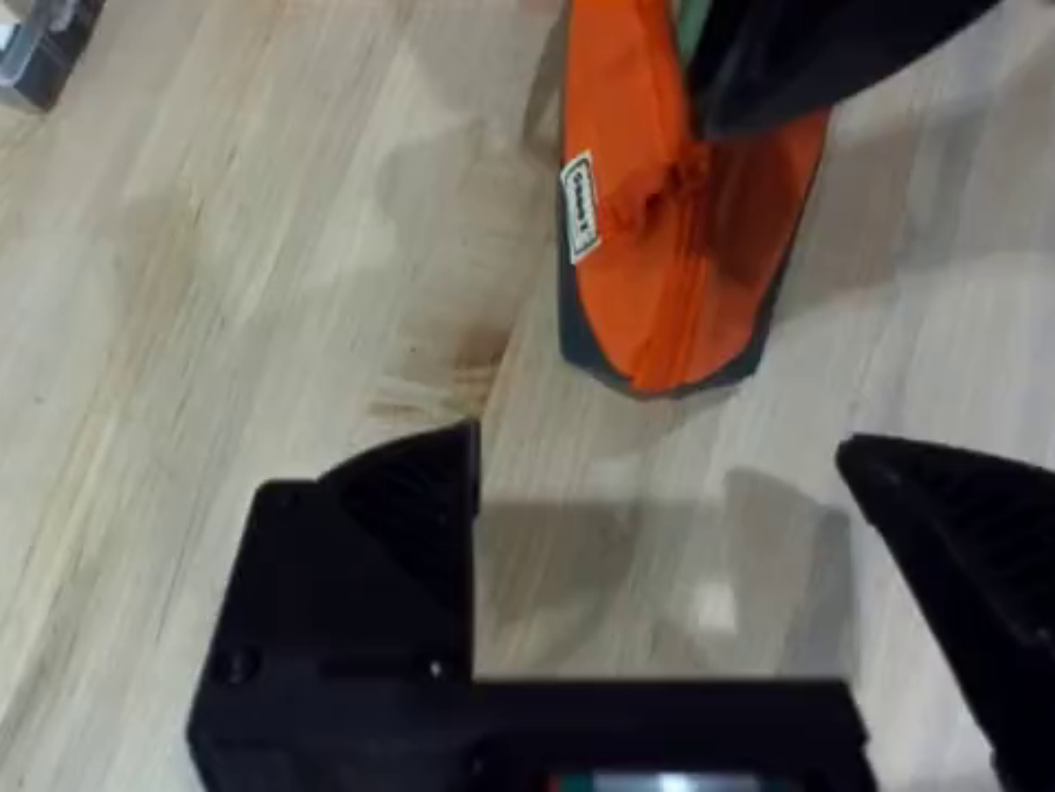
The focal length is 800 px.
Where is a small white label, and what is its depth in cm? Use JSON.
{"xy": [579, 174], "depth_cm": 29.7}
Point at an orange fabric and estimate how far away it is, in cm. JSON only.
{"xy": [700, 199], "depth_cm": 24.5}
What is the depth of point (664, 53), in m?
0.25
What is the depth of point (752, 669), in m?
0.30
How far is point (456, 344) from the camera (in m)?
0.33
